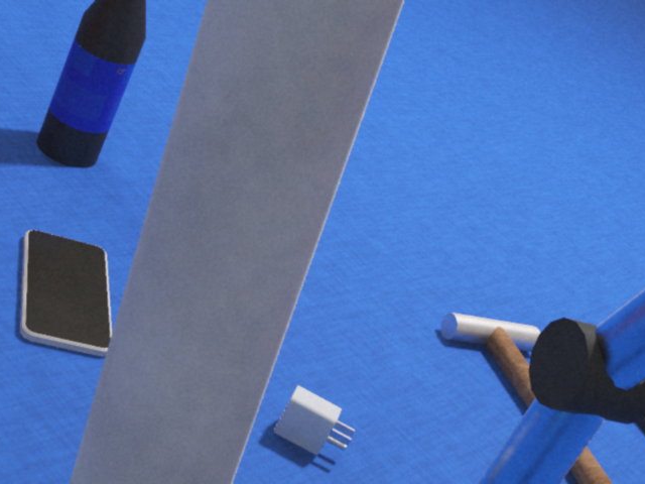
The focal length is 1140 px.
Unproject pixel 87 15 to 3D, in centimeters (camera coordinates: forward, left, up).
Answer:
(103.6, 21.3, 20.5)

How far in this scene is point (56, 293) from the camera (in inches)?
35.39

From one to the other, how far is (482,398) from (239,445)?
0.705 metres

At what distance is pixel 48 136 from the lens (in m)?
1.083

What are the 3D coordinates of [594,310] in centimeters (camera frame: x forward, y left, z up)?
(134.8, -32.4, -8.1)

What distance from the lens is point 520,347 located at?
3.816ft

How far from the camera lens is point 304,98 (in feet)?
1.050

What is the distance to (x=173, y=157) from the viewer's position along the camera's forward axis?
1.122ft

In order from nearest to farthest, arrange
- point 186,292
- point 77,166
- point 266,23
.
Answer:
point 266,23 → point 186,292 → point 77,166

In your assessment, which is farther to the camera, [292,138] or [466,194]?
[466,194]

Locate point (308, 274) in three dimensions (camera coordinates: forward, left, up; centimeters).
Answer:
(111.8, 1.3, -3.2)

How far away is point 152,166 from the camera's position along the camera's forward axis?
1.164 meters

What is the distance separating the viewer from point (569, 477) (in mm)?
1015

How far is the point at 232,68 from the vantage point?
0.321 m

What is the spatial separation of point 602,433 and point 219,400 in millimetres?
815

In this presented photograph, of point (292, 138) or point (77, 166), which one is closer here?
point (292, 138)

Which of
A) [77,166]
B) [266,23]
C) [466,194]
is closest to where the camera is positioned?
[266,23]

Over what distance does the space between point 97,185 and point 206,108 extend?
0.777 meters

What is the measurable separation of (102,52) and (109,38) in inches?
0.60

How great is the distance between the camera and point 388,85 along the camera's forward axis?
1.712 meters

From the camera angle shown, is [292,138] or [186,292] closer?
[292,138]

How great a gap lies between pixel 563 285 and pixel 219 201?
1086mm
